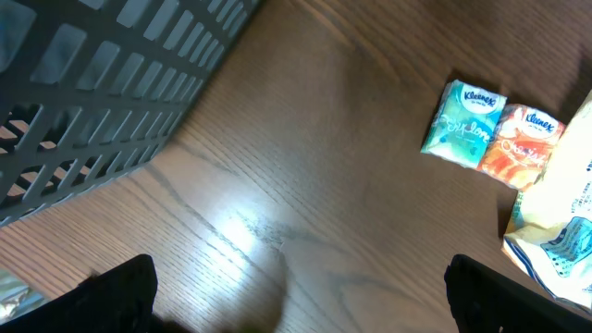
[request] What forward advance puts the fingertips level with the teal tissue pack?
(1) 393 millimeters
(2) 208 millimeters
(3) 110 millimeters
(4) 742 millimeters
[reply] (2)
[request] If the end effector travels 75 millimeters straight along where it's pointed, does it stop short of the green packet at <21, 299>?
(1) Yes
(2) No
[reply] (1)
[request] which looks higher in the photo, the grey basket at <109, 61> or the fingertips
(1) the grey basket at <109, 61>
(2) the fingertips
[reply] (1)
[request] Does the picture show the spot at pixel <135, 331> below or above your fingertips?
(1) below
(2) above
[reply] (1)
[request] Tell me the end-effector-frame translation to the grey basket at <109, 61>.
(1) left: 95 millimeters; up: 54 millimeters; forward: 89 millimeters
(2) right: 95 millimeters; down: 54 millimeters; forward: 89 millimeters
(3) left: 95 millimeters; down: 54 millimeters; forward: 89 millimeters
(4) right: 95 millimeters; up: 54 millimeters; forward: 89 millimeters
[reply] (1)
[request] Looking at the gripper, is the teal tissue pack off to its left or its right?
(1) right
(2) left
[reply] (1)
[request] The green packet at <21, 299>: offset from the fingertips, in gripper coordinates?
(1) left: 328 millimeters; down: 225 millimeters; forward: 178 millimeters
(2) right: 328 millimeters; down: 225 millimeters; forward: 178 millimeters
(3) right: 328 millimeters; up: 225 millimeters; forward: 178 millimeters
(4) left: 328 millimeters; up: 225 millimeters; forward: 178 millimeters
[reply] (1)
